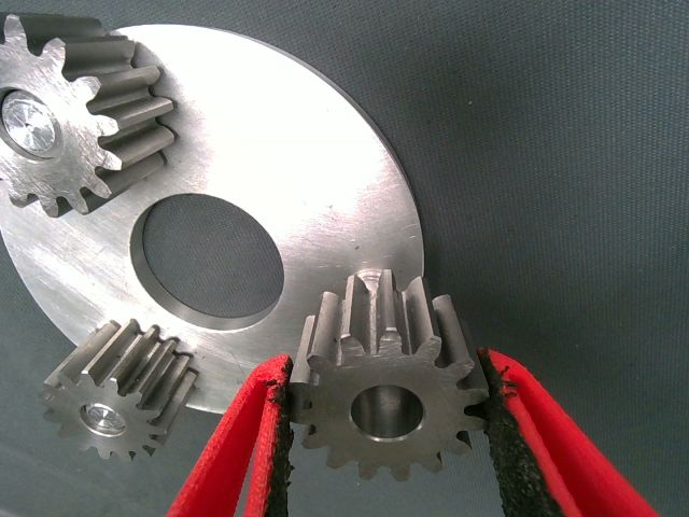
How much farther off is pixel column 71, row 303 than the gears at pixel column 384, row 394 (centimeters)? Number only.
3.7
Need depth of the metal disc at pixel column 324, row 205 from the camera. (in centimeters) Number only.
10.6
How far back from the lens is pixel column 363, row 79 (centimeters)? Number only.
9.6
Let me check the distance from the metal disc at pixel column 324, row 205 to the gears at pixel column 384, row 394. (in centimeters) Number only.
4.8
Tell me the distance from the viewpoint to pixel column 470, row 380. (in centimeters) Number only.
8.2
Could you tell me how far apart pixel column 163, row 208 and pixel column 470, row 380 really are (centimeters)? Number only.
9.3
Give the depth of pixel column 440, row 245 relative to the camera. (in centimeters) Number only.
11.6
